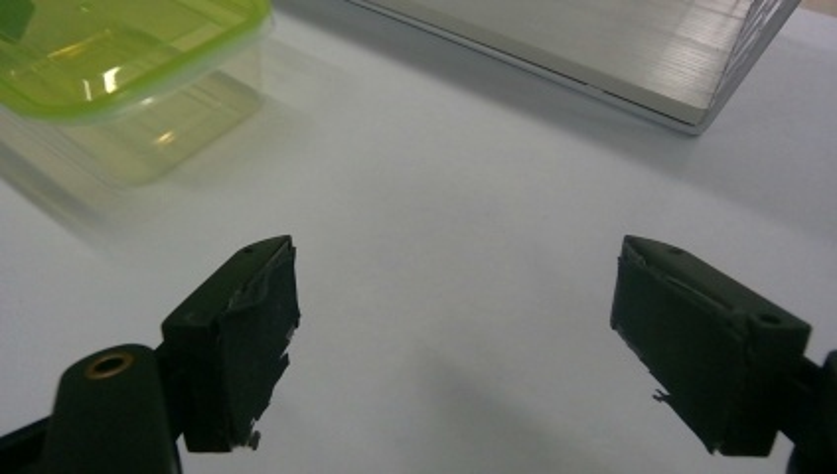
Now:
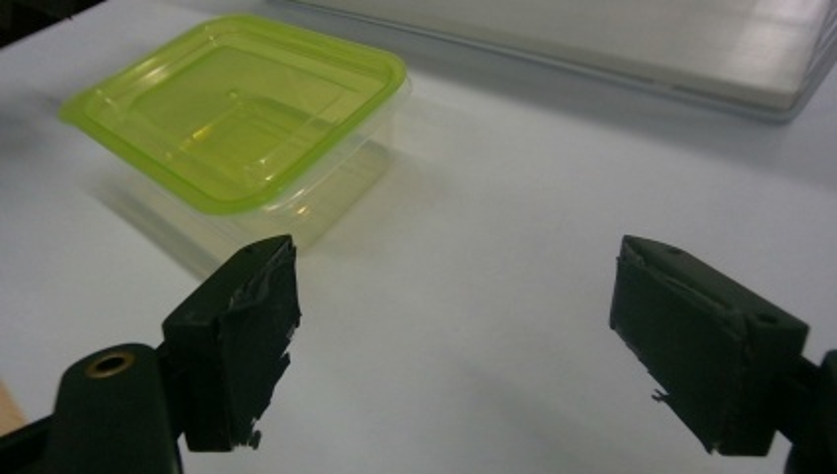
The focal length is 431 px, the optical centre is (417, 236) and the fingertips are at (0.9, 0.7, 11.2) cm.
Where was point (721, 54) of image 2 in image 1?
[646, 67]
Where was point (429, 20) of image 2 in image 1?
out of view
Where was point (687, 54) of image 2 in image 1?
[617, 62]
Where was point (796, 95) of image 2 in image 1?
[705, 113]
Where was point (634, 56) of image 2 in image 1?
[569, 56]
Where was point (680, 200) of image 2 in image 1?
[599, 196]
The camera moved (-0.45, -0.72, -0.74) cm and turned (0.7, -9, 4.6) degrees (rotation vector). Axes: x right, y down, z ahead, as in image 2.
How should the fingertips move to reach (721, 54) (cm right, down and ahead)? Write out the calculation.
Match in image 1: (646, 67)
Lens distortion: small
Corrected for the turn = (646, 67) rotated by (-0.7, 9, -4.6) degrees = (724, 34)
Disparity in y = 34 - 54 = -20 px
Pixels from centre = 34 - 236 = -202 px
Depth = (focal length * move down - pixels from centre * move ahead) / disparity = (431 * (-0.72) - (-202) * (-0.74)) / (-20) = (-310.32 - 149.48) / (-20) = -459.8 / (-20) = 23.0 cm
Right of the camera ~ 16.4 cm
Down from the camera ~ -9.8 cm
Offset = (right, down, depth) - fingertips = (16.4, -9.8, 23.0) - (0.9, 0.7, 11.2) = (15.5, -10.5, 11.8) cm
Between the fingers? no
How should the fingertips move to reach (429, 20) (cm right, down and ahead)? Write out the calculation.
Match in image 1: out of view, so can't triangulate
Estimated depth ~ 29.5 cm
Right of the camera = (x - centre x) * depth / focal length = (429 - 417) * 29.5 / 431 = 0.8 cm
Down from the camera = (y - centre y) * depth / focal length = (20 - 236) * 29.5 / 431 = -14.8 cm
Offset = (right, down, depth) - fingertips = (0.8, -14.8, 29.5) - (0.9, 0.7, 11.2) = (-0.1, -15.5, 18.3) cm
Between the fingers? no
